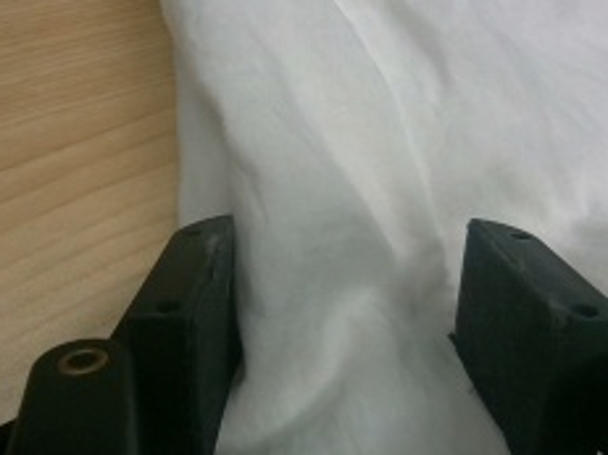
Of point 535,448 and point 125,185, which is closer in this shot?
point 535,448

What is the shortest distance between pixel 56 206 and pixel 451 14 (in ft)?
0.404

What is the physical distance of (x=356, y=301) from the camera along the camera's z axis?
0.105m

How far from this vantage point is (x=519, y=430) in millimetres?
80

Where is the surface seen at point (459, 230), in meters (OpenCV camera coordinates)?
(0.033, 0.001, 0.123)

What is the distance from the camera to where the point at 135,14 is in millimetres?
160

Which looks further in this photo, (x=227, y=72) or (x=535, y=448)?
(x=227, y=72)

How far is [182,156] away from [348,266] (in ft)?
0.146

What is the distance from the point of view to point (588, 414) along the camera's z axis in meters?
0.075

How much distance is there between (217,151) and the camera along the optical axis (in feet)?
0.401

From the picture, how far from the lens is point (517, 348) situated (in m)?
0.082

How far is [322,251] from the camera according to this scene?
0.108 metres

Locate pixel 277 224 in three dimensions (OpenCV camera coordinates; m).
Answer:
(-0.005, 0.000, 0.107)

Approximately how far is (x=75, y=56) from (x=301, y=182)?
0.076 metres

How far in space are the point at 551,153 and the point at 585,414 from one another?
84 millimetres

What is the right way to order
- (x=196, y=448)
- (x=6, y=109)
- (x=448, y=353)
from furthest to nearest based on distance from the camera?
(x=6, y=109), (x=448, y=353), (x=196, y=448)

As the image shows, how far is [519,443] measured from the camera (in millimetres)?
80

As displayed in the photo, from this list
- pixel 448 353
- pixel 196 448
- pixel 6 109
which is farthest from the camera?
pixel 6 109

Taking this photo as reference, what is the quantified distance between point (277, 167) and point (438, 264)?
38 mm

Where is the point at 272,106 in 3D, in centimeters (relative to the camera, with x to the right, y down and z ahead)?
(-0.7, -2.7, 13.0)

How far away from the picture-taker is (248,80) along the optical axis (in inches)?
5.25

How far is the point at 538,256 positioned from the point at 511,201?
0.048m

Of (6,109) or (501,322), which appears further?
(6,109)
